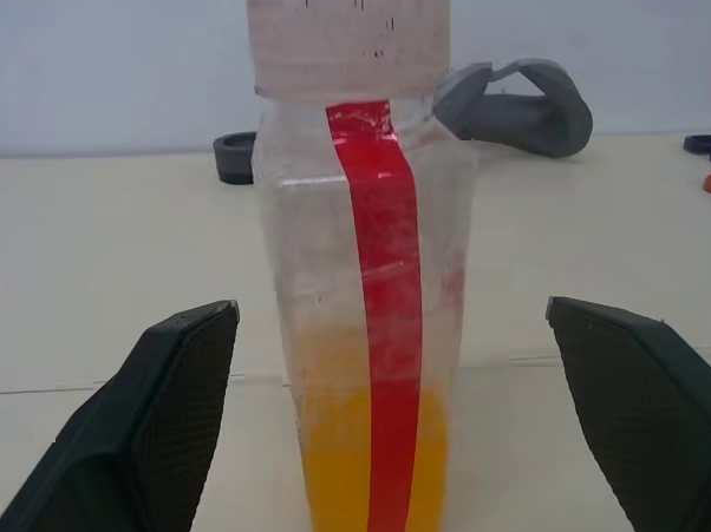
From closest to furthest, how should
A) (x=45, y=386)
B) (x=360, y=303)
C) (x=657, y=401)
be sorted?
(x=657, y=401) < (x=360, y=303) < (x=45, y=386)

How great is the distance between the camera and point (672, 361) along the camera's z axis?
67 mm

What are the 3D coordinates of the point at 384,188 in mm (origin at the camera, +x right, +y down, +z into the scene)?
(5, -14, 84)

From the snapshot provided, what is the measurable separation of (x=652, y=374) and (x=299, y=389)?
7.1 cm

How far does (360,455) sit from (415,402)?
1.9 cm

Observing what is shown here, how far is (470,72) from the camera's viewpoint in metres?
0.451

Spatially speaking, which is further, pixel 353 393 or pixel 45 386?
pixel 45 386

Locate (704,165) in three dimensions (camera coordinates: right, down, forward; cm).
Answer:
(35.8, -10.3, 47.2)

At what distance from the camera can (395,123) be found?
0.297ft

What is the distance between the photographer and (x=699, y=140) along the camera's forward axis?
20.04 inches

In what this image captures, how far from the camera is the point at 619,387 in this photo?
76 mm

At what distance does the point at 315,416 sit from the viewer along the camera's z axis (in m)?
0.109

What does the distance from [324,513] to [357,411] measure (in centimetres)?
3.9

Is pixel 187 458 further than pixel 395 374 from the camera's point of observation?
No

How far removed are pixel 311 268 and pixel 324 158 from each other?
21 millimetres

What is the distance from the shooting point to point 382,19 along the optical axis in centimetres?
8.0

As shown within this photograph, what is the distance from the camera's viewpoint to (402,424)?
0.108 metres

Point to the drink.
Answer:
(333, 472)
